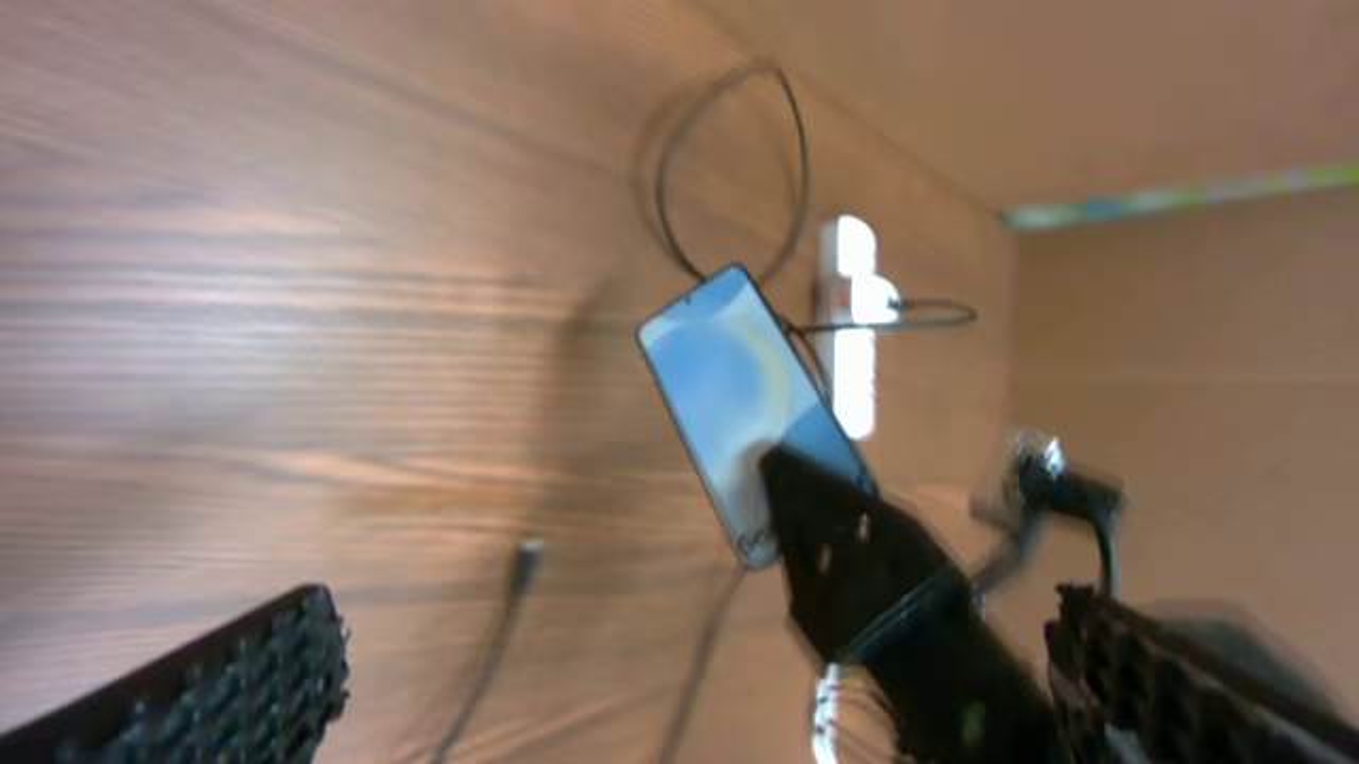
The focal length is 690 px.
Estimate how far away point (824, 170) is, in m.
0.670
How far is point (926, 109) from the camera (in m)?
0.685
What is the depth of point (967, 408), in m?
0.890
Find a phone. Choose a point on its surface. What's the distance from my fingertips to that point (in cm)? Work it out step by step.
Where the fingertips would meet: at (674, 627), depth ~ 9.5 cm
Phone: at (748, 404), depth ~ 35.9 cm
Forward = object depth - fingertip depth = 35.9 - 9.5 = 26.4 cm
Right of the fingertips ~ 3.6 cm
Down from the fingertips ~ -2.3 cm
Distance = sqrt(forward**2 + right**2 + down**2) = sqrt(26.4**2 + 3.6**2 + (-2.3)**2) = 26.7 cm
